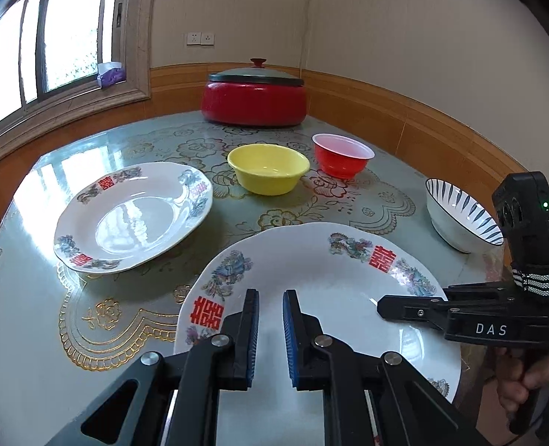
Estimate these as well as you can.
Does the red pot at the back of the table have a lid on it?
Yes, the red pot has a lid on it.
depth of point x=367, y=297
The camera is 6.8 inches from point x=367, y=297.
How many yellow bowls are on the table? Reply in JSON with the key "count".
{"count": 1}
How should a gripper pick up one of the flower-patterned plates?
Grip it gently by the rim and keep it level so it doesn't slip or chip.
Camera-to-point x=417, y=274 range?
That's 6.2 inches.
Need depth of the yellow plastic bowl @ x=269, y=168 from the camera.
Depth: 14.5 inches.
